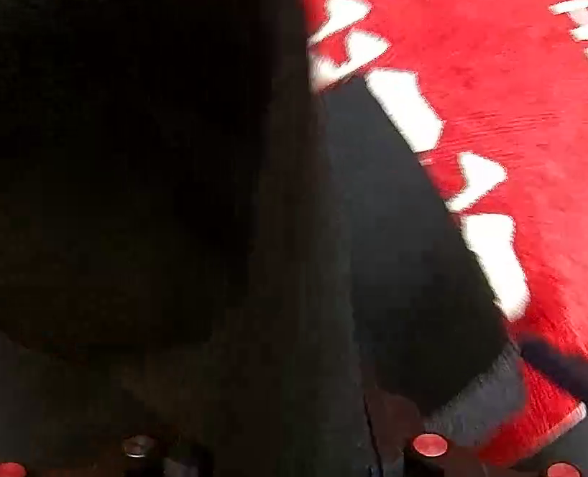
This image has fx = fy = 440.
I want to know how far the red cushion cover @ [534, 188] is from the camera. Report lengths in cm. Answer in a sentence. The z-distance from the camera to the red cushion cover @ [534, 188] is 21.8 centimetres.
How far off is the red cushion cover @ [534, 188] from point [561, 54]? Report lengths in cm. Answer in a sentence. The estimated distance from the red cushion cover @ [534, 188] to point [561, 54] is 10.0 centimetres.
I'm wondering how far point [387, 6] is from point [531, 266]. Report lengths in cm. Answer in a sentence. The 3D distance between point [531, 266] and point [387, 6] comes to 16.7 centimetres.
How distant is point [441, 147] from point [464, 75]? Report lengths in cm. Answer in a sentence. The actual distance between point [464, 75] and point [441, 147] is close to 4.8 centimetres.
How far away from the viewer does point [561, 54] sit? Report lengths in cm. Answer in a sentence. The depth of point [561, 54] is 23.0 centimetres.
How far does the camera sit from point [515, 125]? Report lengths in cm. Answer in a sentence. Seen from the camera, point [515, 125] lies at a depth of 22.1 centimetres.
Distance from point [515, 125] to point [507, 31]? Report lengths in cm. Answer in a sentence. Between point [507, 31] and point [515, 125], the distance is 6.5 centimetres.
